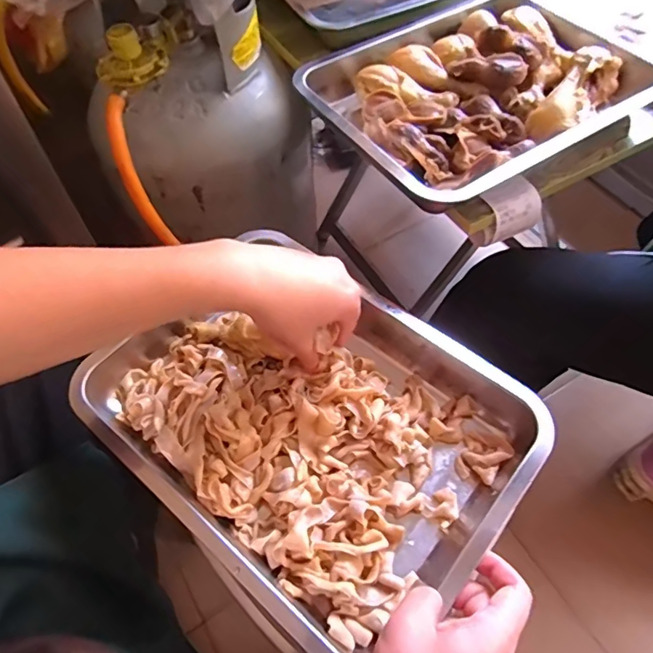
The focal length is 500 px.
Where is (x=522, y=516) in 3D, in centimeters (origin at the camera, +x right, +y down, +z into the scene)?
(36.4, 35.4, 93.8)

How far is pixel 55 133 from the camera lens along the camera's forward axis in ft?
2.962

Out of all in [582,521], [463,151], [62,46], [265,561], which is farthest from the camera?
[582,521]

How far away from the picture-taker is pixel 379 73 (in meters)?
0.566

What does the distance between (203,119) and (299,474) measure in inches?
17.70

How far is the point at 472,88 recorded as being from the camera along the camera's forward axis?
0.579m

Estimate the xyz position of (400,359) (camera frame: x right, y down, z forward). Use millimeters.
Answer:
(76, 35, 516)

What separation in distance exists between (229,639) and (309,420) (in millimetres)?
563

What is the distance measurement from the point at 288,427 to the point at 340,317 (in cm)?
11.2

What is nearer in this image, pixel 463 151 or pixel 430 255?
pixel 463 151

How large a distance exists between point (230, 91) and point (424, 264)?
2.172 feet

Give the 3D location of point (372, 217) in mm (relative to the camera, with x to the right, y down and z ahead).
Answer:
(109, -258, 1199)

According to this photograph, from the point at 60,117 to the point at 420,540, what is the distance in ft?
3.025

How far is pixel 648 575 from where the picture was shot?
819mm

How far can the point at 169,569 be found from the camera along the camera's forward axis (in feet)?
2.714

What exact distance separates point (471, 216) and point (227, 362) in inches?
10.87

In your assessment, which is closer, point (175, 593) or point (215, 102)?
point (215, 102)

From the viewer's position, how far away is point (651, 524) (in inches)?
32.99

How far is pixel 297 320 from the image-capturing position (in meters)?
0.373

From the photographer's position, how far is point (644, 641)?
78.1cm

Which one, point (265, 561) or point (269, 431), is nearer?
point (265, 561)

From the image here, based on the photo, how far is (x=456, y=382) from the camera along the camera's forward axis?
1.593 feet

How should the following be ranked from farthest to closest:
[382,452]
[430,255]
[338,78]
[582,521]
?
[430,255], [582,521], [338,78], [382,452]
